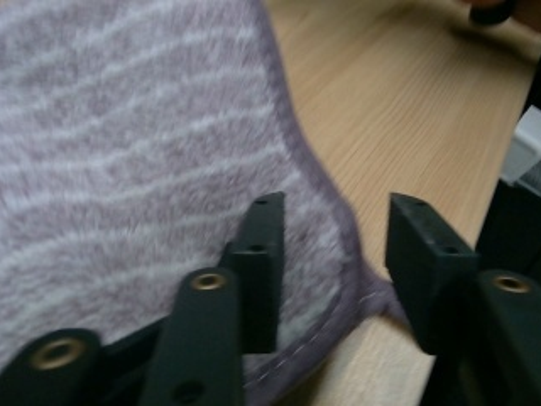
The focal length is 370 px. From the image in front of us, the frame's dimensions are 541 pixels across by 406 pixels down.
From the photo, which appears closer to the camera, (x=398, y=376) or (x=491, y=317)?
(x=491, y=317)

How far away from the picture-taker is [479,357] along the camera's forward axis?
0.065 meters

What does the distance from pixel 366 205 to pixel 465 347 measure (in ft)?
0.340

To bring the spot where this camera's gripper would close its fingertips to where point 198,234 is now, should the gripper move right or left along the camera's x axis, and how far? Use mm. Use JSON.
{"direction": "left", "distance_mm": 48}

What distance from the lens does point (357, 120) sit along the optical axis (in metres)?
0.203

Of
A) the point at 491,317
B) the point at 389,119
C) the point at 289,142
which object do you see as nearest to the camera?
the point at 491,317

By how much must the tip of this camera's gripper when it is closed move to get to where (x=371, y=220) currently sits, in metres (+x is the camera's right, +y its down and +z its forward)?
(0.027, 0.001, 0.054)

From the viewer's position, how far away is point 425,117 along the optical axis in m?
0.213

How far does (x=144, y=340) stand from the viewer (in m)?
0.069

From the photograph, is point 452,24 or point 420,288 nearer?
point 420,288

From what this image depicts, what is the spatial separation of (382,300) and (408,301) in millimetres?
59

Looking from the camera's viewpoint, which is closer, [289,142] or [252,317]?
[252,317]

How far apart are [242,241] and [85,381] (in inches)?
1.47

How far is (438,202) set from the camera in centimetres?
17.8

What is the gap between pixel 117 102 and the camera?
182 millimetres

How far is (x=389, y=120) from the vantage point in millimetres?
207

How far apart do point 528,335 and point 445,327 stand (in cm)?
2.3

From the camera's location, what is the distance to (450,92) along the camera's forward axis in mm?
233

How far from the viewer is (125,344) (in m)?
0.067

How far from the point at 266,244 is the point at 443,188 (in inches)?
5.48

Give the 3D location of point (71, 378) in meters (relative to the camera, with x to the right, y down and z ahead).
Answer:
(-0.028, 0.025, 0.054)

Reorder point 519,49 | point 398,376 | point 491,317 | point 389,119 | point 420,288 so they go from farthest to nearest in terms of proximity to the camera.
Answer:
1. point 519,49
2. point 389,119
3. point 398,376
4. point 420,288
5. point 491,317

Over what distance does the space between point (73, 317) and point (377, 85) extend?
0.650 feet

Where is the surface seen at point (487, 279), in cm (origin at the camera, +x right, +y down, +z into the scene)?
(4.2, 1.5, 6.7)

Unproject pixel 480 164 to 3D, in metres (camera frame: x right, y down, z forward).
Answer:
(0.119, -0.022, 0.198)

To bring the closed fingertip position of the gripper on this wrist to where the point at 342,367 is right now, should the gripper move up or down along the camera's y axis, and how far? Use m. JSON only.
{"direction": "down", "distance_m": 0.052}

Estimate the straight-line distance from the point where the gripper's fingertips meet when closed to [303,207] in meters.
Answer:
0.048
